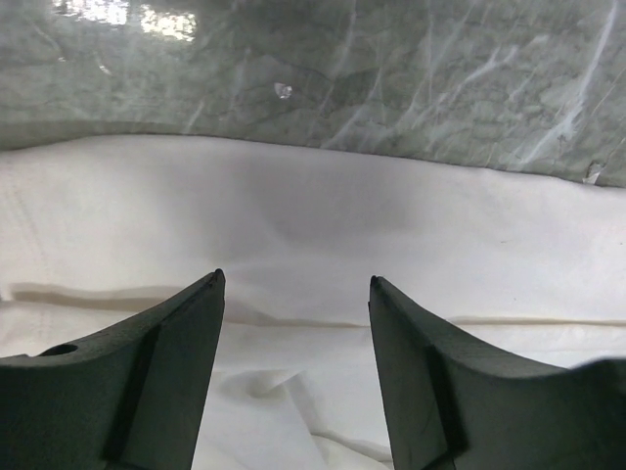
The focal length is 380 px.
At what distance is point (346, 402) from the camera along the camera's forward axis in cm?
24.7

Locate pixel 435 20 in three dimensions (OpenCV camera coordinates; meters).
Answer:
(0.052, -0.092, 0.160)

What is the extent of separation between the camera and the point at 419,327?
92 millimetres

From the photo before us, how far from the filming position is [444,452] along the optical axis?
0.227ft

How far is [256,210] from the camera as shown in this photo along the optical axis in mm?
179

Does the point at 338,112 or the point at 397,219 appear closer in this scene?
the point at 338,112

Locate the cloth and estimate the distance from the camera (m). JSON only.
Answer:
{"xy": [294, 225], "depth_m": 0.187}

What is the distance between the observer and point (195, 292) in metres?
0.120

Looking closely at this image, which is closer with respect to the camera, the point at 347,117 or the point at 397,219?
the point at 347,117

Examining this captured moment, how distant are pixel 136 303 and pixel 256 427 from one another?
0.332ft

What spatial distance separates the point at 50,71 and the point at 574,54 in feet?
0.741

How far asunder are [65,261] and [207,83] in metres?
0.103

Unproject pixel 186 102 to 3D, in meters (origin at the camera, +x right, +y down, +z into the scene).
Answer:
(-0.051, -0.055, 0.156)

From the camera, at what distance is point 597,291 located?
9.67 inches

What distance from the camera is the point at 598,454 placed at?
1.41 inches

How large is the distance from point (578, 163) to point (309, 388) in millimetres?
199

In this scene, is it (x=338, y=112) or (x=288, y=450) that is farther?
(x=288, y=450)

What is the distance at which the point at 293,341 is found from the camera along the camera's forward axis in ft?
0.711
